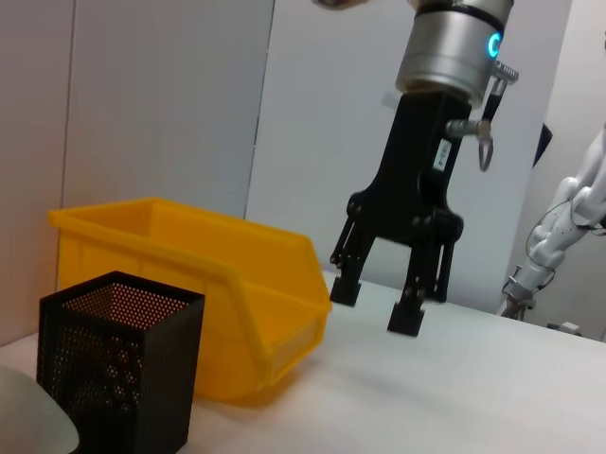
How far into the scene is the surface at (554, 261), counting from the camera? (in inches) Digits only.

71.8

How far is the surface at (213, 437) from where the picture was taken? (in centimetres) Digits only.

41.7

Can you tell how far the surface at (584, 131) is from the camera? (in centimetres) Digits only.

214.6

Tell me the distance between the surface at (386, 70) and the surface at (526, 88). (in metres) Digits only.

0.185

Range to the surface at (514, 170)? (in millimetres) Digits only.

786

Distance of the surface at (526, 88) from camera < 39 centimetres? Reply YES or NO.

NO

